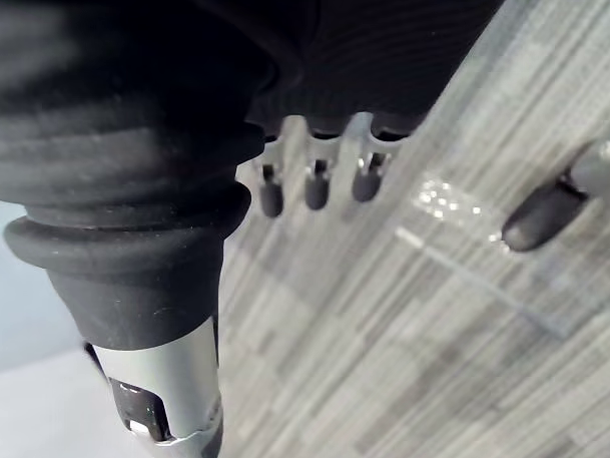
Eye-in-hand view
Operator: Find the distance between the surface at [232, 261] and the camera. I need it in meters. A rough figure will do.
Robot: 0.73
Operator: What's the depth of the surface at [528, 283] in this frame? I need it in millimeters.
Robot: 447
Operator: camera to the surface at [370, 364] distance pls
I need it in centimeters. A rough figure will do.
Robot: 57
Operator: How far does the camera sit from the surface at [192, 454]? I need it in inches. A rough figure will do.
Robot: 3
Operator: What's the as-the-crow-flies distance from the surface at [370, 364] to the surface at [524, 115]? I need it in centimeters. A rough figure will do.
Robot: 47
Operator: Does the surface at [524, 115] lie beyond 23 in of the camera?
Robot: no
